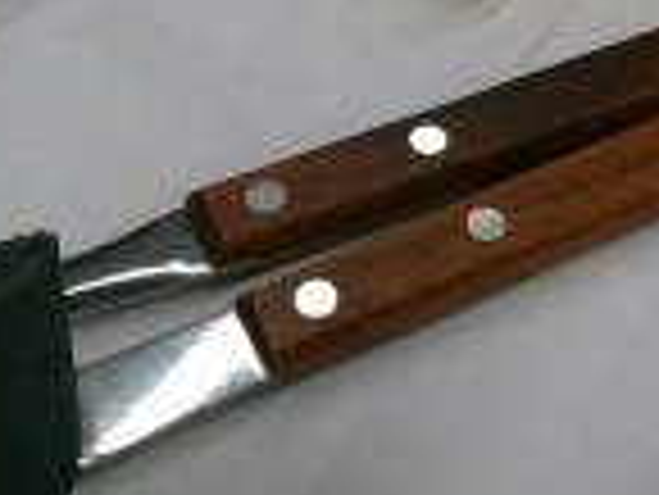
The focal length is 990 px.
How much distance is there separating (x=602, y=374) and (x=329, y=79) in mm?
70

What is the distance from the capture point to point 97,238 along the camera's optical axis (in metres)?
0.156

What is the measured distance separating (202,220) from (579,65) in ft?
0.222

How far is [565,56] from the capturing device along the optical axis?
0.581 ft

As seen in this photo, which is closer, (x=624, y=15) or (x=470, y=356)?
(x=470, y=356)

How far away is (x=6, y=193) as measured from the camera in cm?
16.1

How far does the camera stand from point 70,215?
0.158m

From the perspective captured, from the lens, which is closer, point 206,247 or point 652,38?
point 206,247

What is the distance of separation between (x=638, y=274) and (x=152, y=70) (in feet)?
0.293

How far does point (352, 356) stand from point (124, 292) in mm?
33

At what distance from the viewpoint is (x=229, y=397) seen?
0.444 feet

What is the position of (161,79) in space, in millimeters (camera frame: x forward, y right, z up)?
(174, -28, 29)

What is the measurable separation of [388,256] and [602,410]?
38 millimetres

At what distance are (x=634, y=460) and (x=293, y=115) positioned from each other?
0.259ft

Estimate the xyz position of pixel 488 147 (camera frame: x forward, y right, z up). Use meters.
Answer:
(0.152, 0.025, 0.016)

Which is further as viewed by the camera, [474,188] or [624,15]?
[624,15]

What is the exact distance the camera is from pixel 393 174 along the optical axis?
150 millimetres

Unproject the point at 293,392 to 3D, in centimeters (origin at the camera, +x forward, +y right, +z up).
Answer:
(14.1, -0.4, -2.0)

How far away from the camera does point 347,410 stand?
139mm

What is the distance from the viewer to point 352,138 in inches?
6.03

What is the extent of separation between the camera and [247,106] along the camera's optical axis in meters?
0.170
